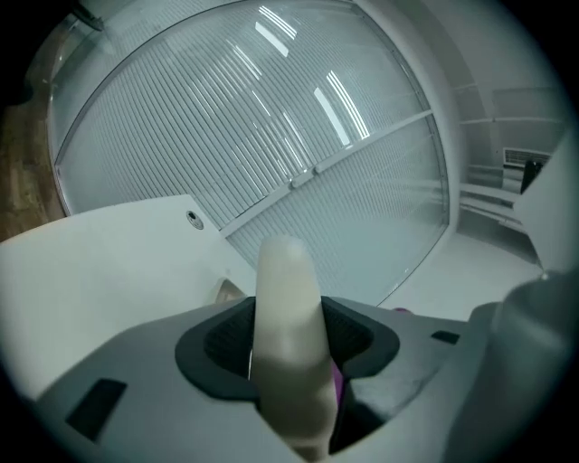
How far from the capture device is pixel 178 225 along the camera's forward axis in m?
0.269

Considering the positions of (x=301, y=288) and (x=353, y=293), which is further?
(x=353, y=293)

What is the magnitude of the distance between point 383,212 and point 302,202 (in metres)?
0.480

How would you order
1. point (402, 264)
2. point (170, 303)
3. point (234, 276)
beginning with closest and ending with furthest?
point (170, 303) < point (234, 276) < point (402, 264)

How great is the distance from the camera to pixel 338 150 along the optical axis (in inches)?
19.76

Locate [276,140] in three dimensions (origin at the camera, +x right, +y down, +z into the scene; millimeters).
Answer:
(-52, -325, 439)

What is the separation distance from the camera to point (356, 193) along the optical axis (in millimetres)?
592

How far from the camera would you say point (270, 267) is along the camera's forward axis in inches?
3.98

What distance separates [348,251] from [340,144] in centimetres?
51.1

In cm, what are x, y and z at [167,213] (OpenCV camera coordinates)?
(-28.0, -3.9, 24.9)

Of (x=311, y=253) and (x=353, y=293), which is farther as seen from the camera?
(x=353, y=293)

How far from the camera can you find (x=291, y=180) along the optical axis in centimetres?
47.3

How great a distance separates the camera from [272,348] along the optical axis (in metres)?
0.066

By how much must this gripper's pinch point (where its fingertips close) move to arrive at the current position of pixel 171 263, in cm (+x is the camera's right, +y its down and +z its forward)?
(-21.7, 0.4, 8.2)

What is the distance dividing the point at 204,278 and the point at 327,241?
1.671 ft

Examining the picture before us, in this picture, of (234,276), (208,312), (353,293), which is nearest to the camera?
(208,312)

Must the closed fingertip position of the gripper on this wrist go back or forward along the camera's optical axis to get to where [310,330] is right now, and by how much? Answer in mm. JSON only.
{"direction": "back", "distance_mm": 34}

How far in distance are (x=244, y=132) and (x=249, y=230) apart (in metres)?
0.357

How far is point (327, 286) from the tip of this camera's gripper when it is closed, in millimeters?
666

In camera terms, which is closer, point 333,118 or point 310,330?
point 310,330

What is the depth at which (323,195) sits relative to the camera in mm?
552

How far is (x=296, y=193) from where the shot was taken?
1.708ft

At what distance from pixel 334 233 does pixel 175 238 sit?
583 mm

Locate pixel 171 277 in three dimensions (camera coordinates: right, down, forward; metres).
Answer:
(-0.195, 0.076, 0.176)

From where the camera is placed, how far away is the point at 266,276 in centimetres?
9.8

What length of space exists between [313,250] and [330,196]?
0.252 m

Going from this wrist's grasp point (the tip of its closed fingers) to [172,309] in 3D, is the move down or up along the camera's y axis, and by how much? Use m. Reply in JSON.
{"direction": "down", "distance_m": 0.058}
